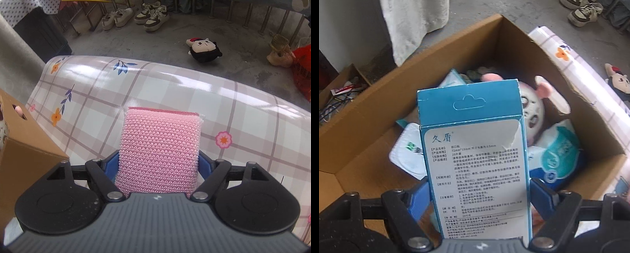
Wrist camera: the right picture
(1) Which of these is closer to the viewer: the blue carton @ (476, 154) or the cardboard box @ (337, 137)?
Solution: the blue carton
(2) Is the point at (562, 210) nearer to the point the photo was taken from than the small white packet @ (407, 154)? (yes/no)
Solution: yes
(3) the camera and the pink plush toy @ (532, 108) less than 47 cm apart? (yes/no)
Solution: yes
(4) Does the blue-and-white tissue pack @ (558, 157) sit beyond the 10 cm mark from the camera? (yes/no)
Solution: yes
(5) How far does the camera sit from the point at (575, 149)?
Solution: 0.31 m
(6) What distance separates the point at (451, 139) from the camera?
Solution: 0.12 m
